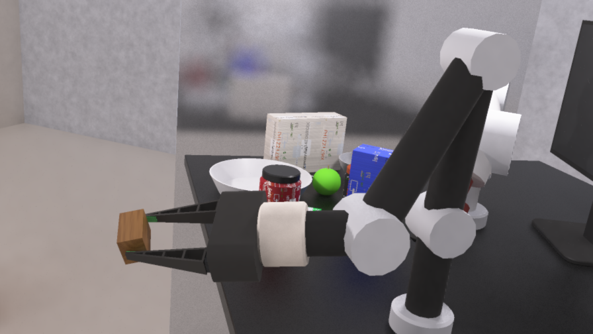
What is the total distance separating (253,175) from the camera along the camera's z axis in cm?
139.4

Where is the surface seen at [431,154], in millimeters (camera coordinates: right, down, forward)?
(157, -14, 643)

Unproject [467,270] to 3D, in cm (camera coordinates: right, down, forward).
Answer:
(31.6, 19.2, 102.5)

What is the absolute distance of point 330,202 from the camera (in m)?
1.291

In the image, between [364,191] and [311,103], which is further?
[311,103]

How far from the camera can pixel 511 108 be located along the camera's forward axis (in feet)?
6.490

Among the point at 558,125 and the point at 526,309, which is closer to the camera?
the point at 526,309

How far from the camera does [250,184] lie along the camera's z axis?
1.340m

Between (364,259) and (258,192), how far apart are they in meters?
0.154

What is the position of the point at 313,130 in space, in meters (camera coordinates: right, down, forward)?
(0.044, -0.096, 1.450)

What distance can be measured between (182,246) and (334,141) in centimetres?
65.4

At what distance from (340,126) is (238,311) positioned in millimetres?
771

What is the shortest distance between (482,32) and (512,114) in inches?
9.25

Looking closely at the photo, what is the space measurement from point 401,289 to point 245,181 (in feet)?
1.799

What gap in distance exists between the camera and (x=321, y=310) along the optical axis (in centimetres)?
84.7

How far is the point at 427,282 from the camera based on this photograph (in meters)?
0.775

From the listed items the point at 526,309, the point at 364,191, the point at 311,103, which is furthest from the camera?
the point at 311,103

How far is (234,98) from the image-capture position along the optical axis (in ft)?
5.566

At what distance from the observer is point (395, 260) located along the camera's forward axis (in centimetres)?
61.2

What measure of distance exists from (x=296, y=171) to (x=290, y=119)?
39.5 cm

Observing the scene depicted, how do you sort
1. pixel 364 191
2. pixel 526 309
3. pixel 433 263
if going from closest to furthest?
pixel 433 263 < pixel 526 309 < pixel 364 191

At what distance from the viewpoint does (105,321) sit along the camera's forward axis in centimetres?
207.4
